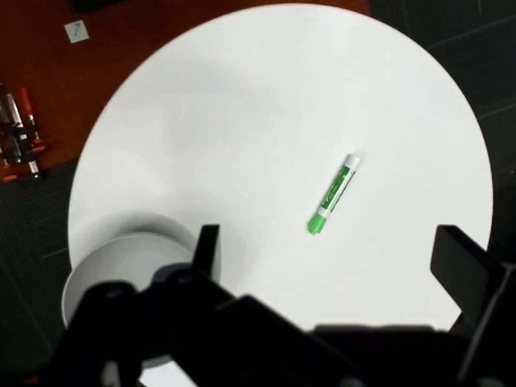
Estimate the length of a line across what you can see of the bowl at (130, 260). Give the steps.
Actual span ~ 14.4 cm
Opposite edges: (62, 296), (177, 241)
Span in pixels = sqrt((177 - 62)**2 + (296 - 241)**2) = 127 px
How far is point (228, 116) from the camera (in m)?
0.495
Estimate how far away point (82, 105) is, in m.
1.158
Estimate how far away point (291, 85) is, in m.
0.499
